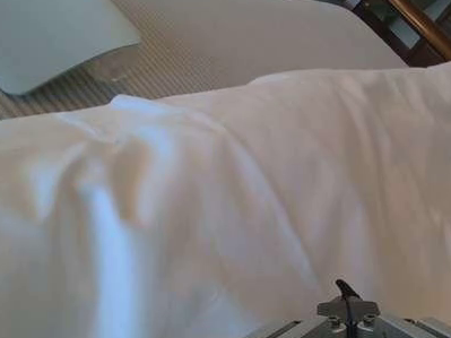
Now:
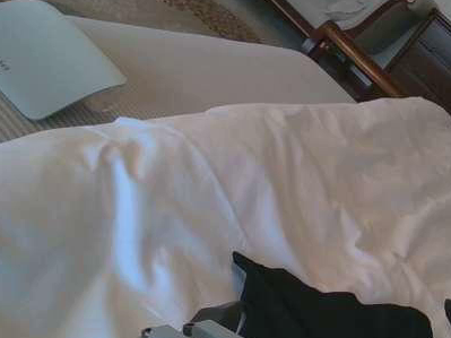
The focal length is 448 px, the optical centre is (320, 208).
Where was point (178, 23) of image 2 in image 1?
out of view
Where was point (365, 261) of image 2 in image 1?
out of view
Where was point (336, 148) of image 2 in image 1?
[423, 131]
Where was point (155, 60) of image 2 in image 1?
[180, 14]
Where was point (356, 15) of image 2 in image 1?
out of view
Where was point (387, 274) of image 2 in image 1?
out of view
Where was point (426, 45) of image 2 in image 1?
out of view
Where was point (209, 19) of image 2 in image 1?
out of view
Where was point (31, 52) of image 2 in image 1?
out of view
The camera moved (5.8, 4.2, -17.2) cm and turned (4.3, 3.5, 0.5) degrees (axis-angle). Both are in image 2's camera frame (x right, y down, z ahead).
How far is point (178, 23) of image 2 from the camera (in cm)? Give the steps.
Same point in image 1: out of view, so can't triangulate
Depth ≈ 226.2 cm
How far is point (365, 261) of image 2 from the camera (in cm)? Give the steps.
Same point in image 1: out of view, so can't triangulate
Depth ≈ 52.4 cm
